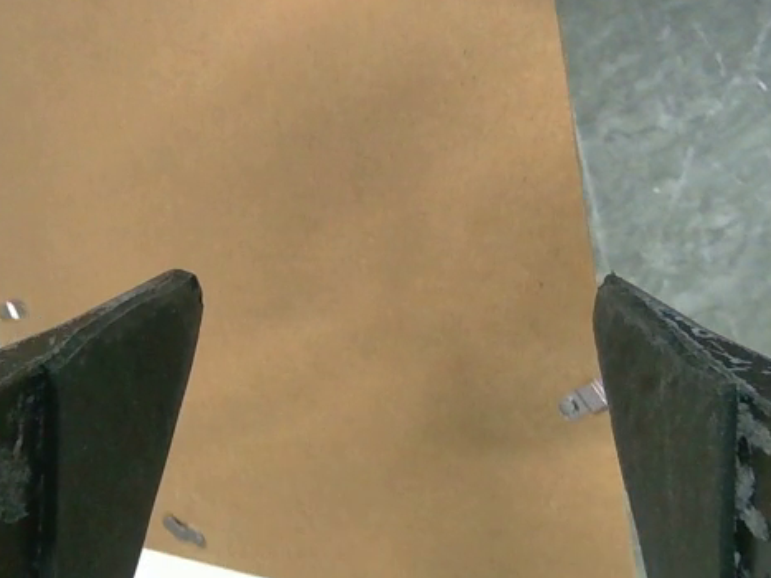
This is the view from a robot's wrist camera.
> How far ahead, along the approach direction, is the thin brown backing board at (246,96) from the gripper fingers? A rough figure will do.
approximately 10 cm
> Say how far the tool tip is from the small metal clip at (586,402). A rough figure will do.
approximately 9 cm
> Is the thin brown backing board at (246,96) right of the gripper or left of it?
left
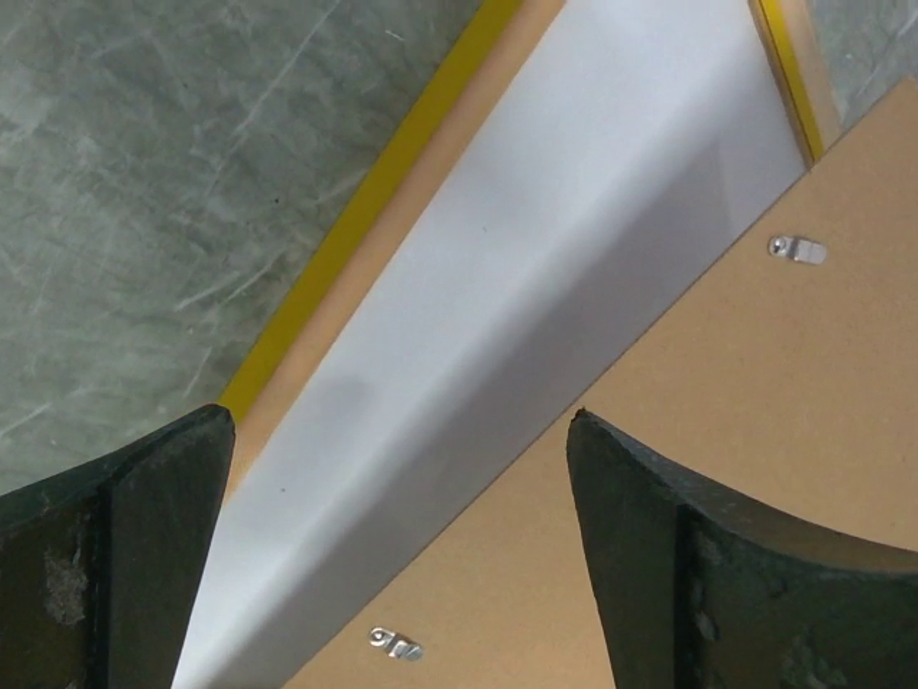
> How far ahead, along the approach direction, is the thin brown backing board at (826,381) from the gripper fingers? A rough figure will do.
approximately 6 cm
> Say how far the tool tip is from the small metal clip at (796,250). A rough figure will do.
approximately 18 cm
> Is the thin brown backing board at (826,381) right of the gripper or left of it?
right
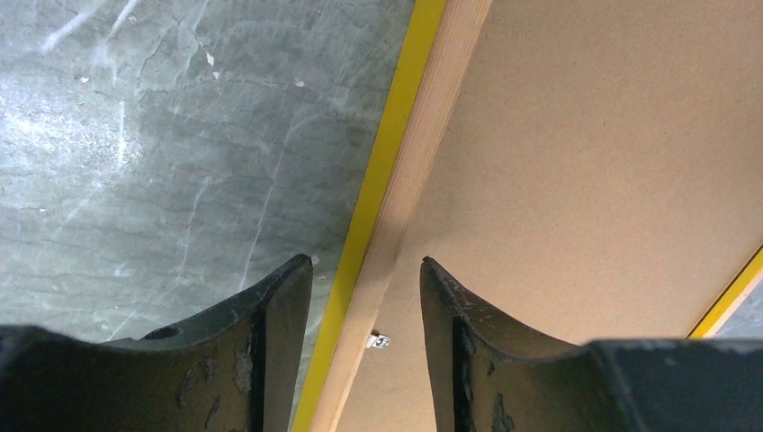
> How far ahead, along the approach direction, is the thin brown backing board at (589,211) from the gripper fingers? A rough figure will do.
approximately 5 cm
> Is the thin brown backing board at (589,211) right of the gripper or left of it?
right
